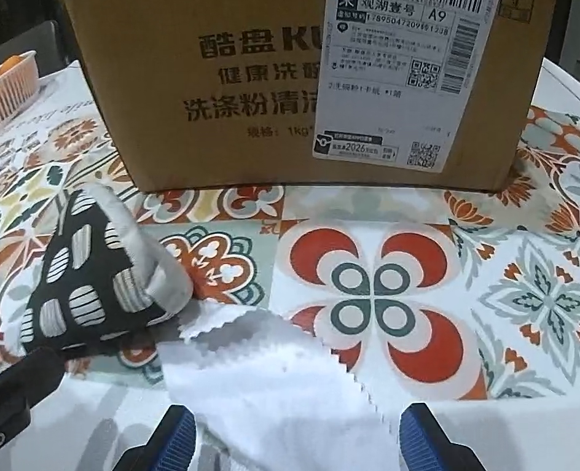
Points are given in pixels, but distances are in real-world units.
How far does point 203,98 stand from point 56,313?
0.123 metres

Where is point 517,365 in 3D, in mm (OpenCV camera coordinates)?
(97, 51, 132)

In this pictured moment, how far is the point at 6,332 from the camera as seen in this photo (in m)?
0.168

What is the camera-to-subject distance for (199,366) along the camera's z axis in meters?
0.144

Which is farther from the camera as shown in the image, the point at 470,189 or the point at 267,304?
the point at 470,189

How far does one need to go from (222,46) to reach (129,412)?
166 millimetres

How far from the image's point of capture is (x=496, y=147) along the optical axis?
7.31 inches

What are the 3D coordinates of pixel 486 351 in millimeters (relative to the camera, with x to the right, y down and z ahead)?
(84, 46, 139)

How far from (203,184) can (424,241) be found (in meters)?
0.131

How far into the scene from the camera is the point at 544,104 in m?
0.316

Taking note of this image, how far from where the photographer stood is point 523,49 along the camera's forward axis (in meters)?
0.141

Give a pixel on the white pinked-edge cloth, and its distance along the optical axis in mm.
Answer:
(285,390), 135 mm

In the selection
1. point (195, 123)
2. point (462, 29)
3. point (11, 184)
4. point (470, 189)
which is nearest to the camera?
point (462, 29)

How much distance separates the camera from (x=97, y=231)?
0.131m

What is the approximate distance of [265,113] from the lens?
0.188 meters

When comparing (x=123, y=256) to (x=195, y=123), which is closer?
(x=123, y=256)

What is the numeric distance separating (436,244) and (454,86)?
8.1 cm

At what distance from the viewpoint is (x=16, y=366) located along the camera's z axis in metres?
0.093
